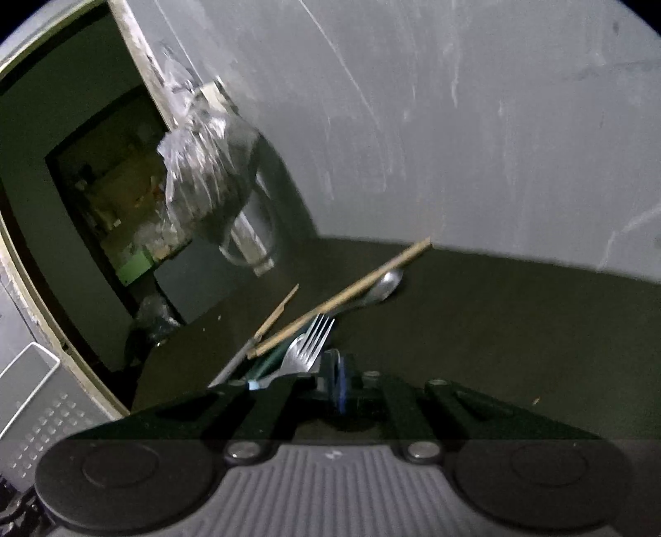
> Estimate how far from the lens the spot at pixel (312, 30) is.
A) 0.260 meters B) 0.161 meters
A
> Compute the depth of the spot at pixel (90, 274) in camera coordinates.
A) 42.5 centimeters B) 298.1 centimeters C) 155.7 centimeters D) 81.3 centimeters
C
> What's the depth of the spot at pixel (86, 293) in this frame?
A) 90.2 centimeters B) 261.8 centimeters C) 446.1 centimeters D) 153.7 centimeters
D
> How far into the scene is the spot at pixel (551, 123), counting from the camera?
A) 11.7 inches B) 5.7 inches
B
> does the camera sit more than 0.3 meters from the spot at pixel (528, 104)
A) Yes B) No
B
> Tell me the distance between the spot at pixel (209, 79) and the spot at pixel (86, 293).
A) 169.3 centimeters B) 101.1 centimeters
A
